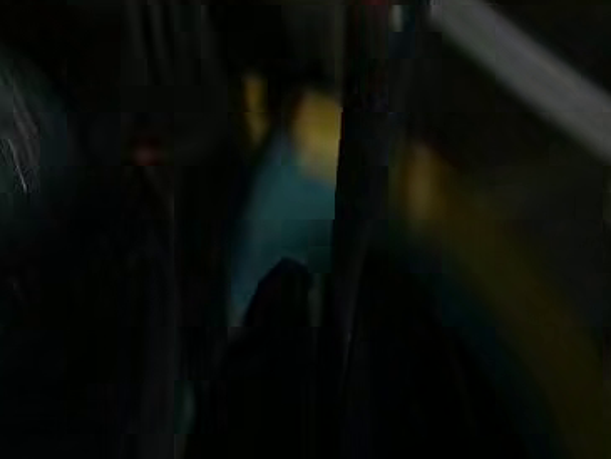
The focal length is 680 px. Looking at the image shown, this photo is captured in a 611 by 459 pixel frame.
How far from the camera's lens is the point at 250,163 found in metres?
0.17

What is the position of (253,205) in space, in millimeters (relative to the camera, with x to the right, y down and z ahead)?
(-13, -6, 165)

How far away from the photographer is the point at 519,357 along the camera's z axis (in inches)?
5.39

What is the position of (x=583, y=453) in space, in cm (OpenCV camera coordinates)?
(5.1, 4.1, 12.7)

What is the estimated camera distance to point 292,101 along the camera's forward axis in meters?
0.18

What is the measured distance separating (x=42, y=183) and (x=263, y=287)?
96 mm

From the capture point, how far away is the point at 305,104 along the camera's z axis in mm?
178

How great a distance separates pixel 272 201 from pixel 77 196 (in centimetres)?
4.8

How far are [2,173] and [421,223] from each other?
106mm

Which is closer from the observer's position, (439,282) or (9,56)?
(439,282)

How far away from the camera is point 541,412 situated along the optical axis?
13.2 centimetres

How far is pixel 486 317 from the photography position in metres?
0.14

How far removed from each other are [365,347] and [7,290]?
101mm

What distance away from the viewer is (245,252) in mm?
159

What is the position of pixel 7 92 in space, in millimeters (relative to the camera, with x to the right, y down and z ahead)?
(-83, -38, 183)

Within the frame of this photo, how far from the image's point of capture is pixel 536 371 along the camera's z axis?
0.14 metres

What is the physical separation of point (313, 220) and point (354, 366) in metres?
0.08

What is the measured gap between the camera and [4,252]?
0.16 meters

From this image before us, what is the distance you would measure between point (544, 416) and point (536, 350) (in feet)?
0.04
